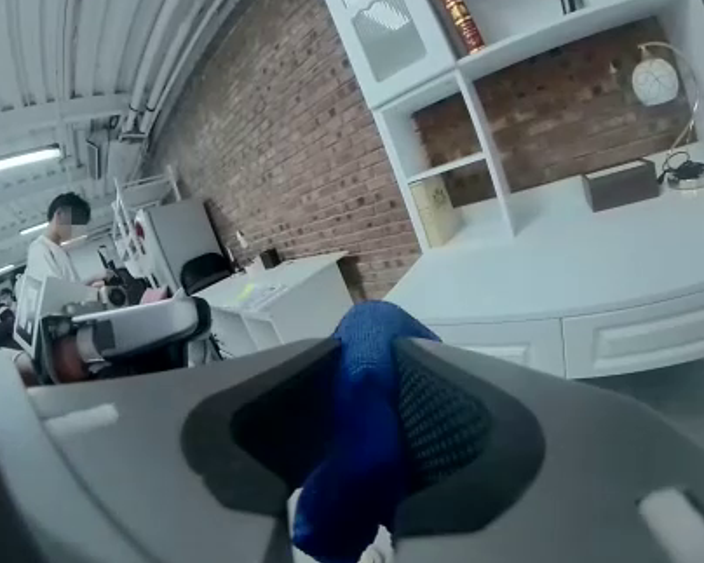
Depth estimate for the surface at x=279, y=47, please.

Roughly 109 centimetres.

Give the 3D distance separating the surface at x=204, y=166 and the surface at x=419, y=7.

That's roughly 227 centimetres.

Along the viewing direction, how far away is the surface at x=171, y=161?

Roughly 251 centimetres from the viewpoint.

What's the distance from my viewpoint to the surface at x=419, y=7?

Its depth is about 45 centimetres.

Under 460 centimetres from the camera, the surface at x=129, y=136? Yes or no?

Yes

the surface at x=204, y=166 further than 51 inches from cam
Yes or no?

Yes

